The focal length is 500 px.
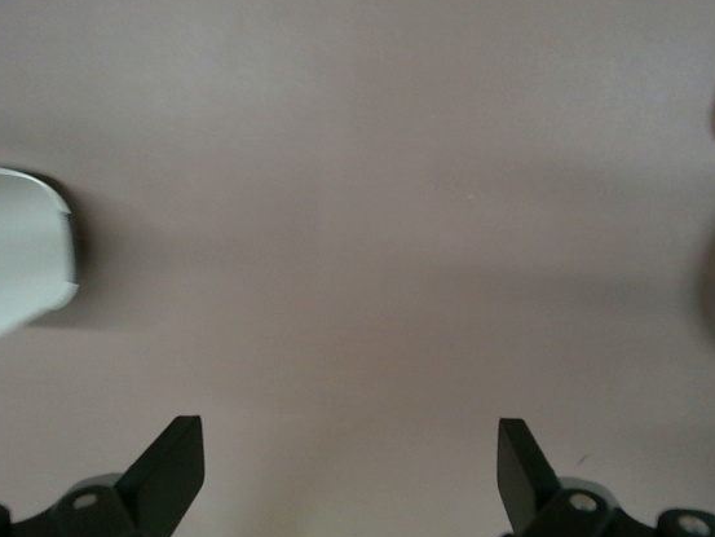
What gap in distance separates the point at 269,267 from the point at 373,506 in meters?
0.301

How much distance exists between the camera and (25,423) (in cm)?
57.2

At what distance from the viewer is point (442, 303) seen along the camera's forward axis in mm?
494

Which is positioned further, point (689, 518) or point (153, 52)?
point (153, 52)

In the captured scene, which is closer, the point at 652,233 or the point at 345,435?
the point at 652,233

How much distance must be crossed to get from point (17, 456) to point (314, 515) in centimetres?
34.3

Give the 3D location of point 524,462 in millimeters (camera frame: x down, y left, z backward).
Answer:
(48, -41, -122)

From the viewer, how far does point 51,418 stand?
56.7cm

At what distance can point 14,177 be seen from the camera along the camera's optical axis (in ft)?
1.525

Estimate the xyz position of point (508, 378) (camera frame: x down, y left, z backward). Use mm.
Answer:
(114, -157, -513)

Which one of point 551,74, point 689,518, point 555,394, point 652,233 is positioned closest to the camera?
point 689,518

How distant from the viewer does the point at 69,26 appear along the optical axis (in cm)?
44.3

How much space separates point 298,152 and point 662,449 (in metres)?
0.493

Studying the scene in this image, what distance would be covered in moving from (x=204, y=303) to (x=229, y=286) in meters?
0.032

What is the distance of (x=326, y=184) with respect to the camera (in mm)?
467

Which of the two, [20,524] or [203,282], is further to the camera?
[203,282]

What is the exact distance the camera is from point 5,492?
1.977 feet

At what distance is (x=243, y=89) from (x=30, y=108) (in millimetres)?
199

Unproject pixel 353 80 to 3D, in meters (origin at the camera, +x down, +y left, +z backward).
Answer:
(-0.165, 0.003, -0.438)

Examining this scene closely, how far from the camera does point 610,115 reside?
1.411 feet

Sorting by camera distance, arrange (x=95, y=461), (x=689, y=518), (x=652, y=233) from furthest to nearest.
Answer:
(x=95, y=461) > (x=652, y=233) > (x=689, y=518)

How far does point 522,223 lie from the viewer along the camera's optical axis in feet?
1.523

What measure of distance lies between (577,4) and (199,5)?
321mm
